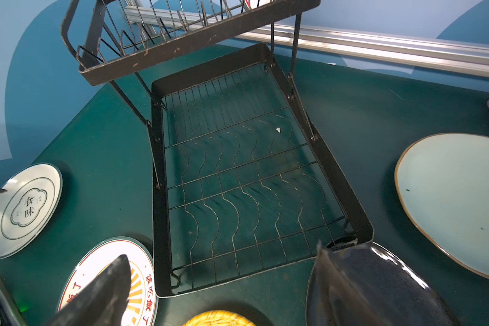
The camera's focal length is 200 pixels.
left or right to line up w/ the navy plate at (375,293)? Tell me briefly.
Right.
